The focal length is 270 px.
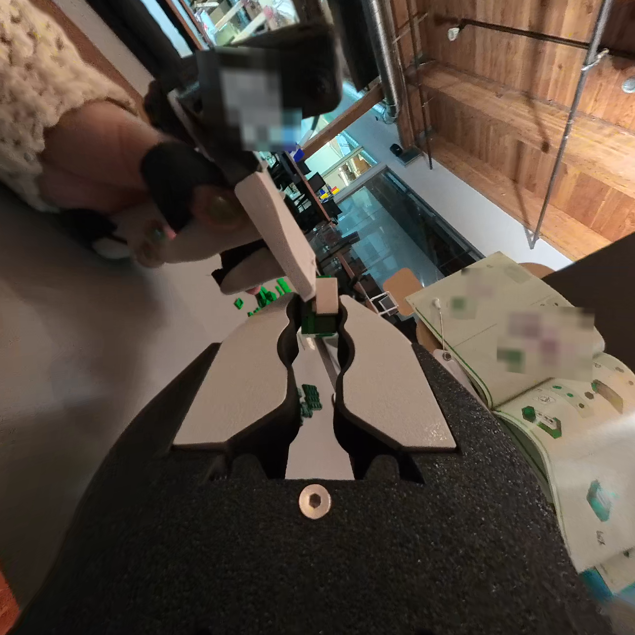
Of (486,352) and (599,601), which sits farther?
(599,601)

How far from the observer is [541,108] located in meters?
2.90

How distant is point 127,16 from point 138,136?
389 millimetres

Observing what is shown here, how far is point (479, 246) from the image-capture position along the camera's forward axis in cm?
398.7

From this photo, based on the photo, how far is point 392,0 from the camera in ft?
12.15

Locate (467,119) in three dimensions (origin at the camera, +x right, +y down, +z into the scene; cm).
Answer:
(233.7, -309.0, 415.2)

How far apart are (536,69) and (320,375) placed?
14.111 ft

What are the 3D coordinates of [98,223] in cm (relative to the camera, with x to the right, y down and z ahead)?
(-12.8, -5.5, 15.6)

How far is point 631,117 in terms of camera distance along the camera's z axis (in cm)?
231.6

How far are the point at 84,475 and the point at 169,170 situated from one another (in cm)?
12.6

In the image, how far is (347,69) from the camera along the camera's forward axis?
14.199 feet

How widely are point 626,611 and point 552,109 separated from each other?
4.69 m

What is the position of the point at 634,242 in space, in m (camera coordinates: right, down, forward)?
(0.470, -0.111, 0.395)

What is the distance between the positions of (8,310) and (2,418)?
46 millimetres

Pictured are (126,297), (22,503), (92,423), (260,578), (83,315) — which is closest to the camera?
(260,578)

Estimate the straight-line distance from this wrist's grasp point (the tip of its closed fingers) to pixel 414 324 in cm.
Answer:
288.3

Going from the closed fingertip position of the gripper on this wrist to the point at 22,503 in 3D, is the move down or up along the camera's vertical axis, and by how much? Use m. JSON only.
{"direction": "down", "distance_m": 0.070}

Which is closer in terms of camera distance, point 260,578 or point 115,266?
point 260,578

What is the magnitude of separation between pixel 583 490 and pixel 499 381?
0.410ft

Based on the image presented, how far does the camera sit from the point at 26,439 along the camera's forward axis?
0.10 m

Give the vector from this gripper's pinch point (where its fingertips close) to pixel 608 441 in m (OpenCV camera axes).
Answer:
(0.319, 0.145, 0.149)

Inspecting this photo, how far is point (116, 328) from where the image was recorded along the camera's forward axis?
150 millimetres

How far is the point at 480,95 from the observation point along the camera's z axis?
340.1cm

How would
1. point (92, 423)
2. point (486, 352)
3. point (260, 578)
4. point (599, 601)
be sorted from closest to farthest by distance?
point (260, 578), point (92, 423), point (486, 352), point (599, 601)

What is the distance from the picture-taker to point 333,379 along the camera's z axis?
0.45 m

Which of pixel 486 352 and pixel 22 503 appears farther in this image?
pixel 486 352

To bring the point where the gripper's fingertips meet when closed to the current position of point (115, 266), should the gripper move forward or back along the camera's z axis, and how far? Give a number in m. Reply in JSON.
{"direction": "forward", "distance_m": 0.031}
